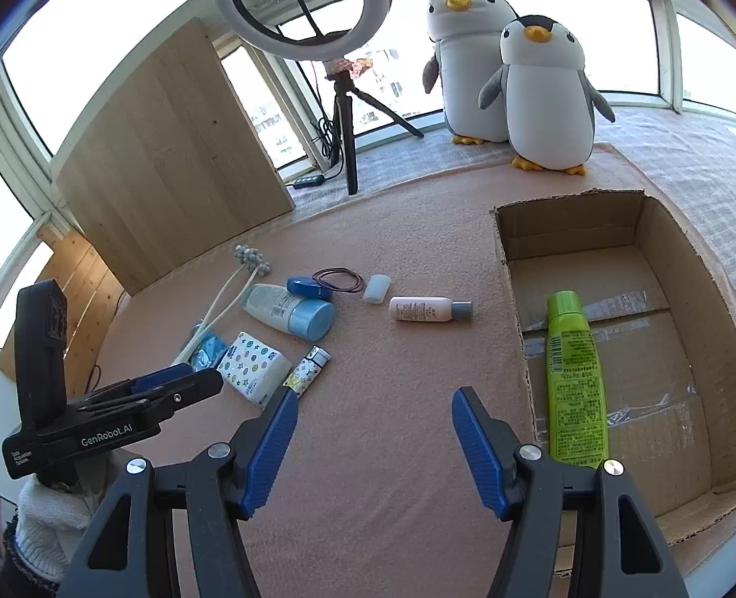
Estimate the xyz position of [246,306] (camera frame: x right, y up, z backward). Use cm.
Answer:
(-14.8, -0.8, -34.8)

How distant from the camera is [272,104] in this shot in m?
0.470

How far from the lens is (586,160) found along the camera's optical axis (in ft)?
0.951

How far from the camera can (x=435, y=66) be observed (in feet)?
1.238

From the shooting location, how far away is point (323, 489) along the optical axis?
203mm

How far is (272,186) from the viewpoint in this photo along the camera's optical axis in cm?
46.9

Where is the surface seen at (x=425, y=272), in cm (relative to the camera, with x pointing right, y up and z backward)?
(5.8, 2.7, -29.9)

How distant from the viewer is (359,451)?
0.214 meters

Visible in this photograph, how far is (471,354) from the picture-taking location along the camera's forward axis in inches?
9.02

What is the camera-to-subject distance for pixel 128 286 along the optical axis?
2.020 feet

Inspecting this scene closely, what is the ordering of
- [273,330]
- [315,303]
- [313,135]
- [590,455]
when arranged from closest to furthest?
[590,455] → [315,303] → [273,330] → [313,135]

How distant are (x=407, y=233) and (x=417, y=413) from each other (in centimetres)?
20.8

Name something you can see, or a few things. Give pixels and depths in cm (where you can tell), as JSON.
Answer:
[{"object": "wooden board", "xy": [166, 170], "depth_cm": 43.4}, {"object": "cardboard box", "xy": [666, 228]}, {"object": "tripod", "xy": [345, 135], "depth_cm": 41.4}, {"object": "green tube", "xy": [576, 375], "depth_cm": 16.6}]

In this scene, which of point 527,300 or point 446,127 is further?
point 446,127

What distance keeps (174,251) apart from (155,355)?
9.69 inches

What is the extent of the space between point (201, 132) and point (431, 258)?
43.1 centimetres

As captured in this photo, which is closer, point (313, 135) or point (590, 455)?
point (590, 455)

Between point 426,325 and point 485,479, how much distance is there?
0.632 ft
